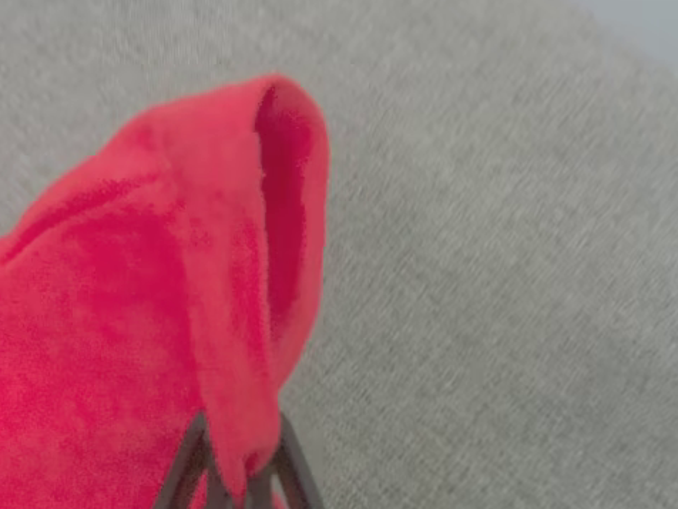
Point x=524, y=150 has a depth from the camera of 22.4 cm.
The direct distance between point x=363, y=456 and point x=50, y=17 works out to 16.2 cm.
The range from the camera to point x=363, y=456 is 18.5 cm.
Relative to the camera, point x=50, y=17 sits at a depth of 21.2 cm.
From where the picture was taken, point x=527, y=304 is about 20.7 cm away.
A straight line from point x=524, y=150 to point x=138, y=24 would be 12.4 cm long.
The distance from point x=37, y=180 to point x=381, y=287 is 10.3 cm.
